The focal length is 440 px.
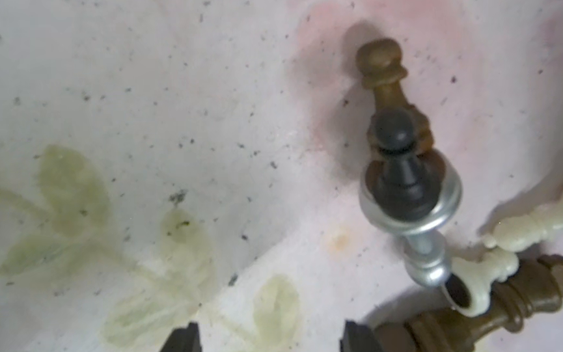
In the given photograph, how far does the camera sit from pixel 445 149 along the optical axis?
13.0 centimetres

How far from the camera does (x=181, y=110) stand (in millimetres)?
107

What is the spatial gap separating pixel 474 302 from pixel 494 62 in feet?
0.213

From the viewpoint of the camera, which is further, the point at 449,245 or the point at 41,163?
the point at 449,245

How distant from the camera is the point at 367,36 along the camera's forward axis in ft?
0.364

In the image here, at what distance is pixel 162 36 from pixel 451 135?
85mm

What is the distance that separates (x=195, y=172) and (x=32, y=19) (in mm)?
50

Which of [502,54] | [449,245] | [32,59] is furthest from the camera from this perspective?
[449,245]

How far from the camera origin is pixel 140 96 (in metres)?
0.103

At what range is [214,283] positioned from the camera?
0.418ft

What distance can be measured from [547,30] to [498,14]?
0.058ft

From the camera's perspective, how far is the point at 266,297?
0.438 ft

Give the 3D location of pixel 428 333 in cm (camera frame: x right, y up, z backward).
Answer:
(4.3, -4.2, -13.8)

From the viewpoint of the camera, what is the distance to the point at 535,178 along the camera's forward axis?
142 mm

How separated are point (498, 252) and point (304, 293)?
0.206 feet

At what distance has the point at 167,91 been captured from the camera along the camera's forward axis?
4.10 inches

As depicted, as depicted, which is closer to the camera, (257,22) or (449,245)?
(257,22)

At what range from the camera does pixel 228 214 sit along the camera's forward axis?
0.120 m

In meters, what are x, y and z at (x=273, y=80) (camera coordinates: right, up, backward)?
(-0.002, 0.023, -0.109)

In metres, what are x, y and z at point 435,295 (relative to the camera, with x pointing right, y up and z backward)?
(0.049, -0.034, -0.149)

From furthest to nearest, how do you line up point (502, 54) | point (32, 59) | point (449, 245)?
point (449, 245) → point (502, 54) → point (32, 59)
